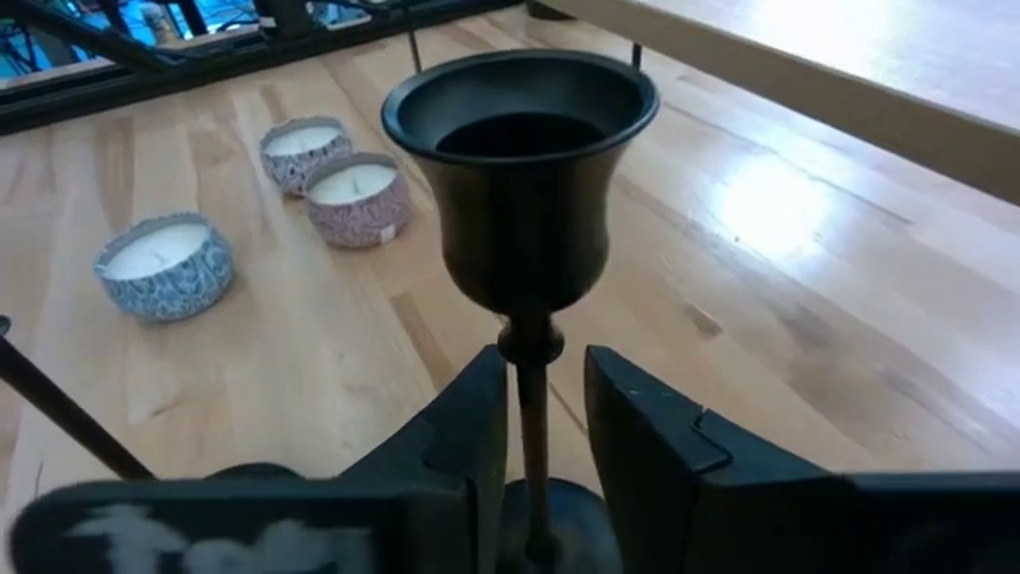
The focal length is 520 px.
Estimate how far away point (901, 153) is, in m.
0.104
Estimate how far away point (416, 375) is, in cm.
24.1
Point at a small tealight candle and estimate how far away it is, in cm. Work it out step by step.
Pixel: (356, 188)
Edges: (310, 214), (407, 188)
Apparent size = √((407 - 310)² + (214 - 188)²) = 100 px
True size ≈ 5.7 cm
Depth = focal length × true size / apparent size = 520 × 5.7 / 100 = 29.6 cm
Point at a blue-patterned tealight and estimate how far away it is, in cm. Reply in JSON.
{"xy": [164, 265], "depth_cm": 26.3}
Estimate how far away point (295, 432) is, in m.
0.224
